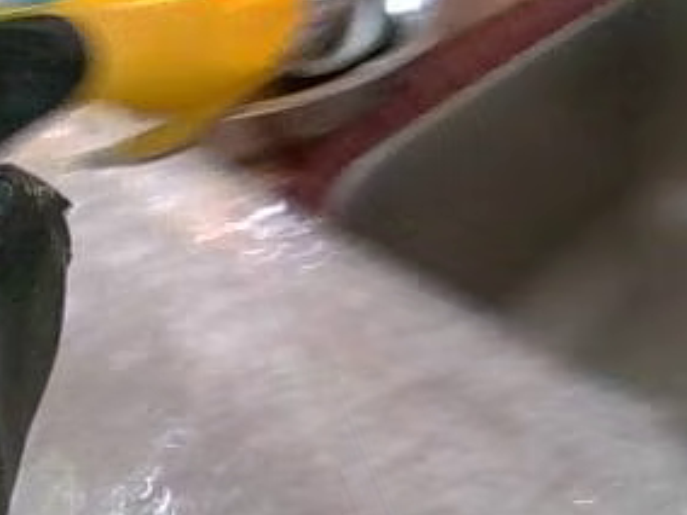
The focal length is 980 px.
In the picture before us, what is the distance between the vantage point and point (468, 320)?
202 millimetres

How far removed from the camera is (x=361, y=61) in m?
0.301

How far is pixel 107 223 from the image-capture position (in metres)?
0.227

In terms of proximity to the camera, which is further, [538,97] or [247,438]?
[538,97]

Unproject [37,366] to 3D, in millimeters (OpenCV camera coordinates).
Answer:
(-29, 10, 92)

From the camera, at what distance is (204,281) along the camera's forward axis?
21.1cm

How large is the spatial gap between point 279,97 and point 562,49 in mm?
148

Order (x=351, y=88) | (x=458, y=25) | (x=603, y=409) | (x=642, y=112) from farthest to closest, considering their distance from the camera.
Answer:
1. (x=642, y=112)
2. (x=458, y=25)
3. (x=351, y=88)
4. (x=603, y=409)

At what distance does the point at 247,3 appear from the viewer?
27.1 centimetres

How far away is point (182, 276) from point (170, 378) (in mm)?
27

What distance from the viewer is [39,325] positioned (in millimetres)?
93

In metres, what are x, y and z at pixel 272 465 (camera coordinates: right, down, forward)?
(-0.013, 0.037, 0.178)

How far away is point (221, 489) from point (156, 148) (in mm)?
107

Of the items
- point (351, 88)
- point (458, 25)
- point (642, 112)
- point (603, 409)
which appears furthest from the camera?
point (642, 112)

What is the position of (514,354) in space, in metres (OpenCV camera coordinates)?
(0.034, 0.019, 0.193)

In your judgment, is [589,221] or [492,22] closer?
[492,22]

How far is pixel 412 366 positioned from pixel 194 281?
0.053m

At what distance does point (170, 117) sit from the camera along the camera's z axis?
26.6 centimetres

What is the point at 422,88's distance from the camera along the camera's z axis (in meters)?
0.343

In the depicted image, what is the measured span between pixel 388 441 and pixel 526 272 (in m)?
0.270

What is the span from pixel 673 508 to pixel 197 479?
83 millimetres

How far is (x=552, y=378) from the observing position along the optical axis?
188 millimetres
